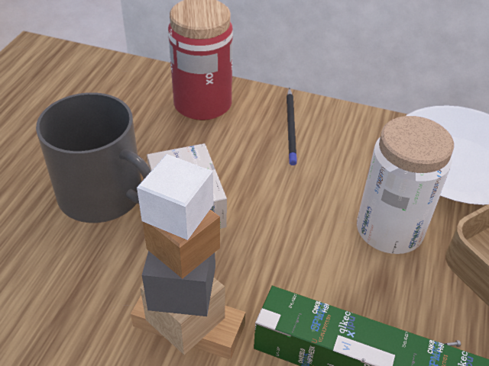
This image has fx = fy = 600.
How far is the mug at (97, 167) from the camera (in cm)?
60.9
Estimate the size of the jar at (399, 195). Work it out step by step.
Actual span ≈ 13.6 cm
Edges: (381, 250), (425, 118)
Span in pixels = √((425 − 381)² + (250 − 118)²) = 139 px
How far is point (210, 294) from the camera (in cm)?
47.5
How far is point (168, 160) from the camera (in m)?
0.408
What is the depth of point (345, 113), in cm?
75.0
